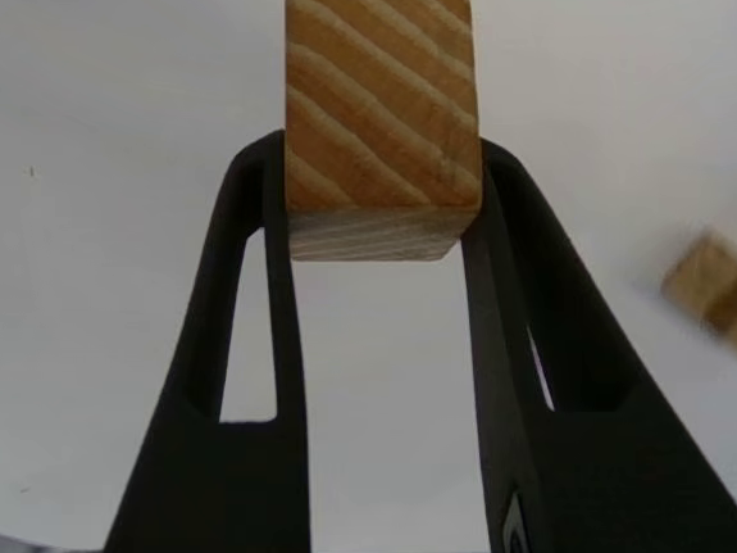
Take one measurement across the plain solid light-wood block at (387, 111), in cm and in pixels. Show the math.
Actual size: about 2.5 cm
Edges: (286, 111), (477, 111)
Size in the image = 477 - 286 = 191 px
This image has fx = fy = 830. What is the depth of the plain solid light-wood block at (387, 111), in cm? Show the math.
Distance = focal length * actual size / size in the image = 830 * 2.5 / 191 = 10.9 cm
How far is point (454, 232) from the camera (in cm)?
11.4
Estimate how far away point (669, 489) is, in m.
0.07
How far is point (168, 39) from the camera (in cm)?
28.2
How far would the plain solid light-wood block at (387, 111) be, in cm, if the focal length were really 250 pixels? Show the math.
Distance = focal length * actual size / size in the image = 250 * 2.5 / 191 = 3.3 cm
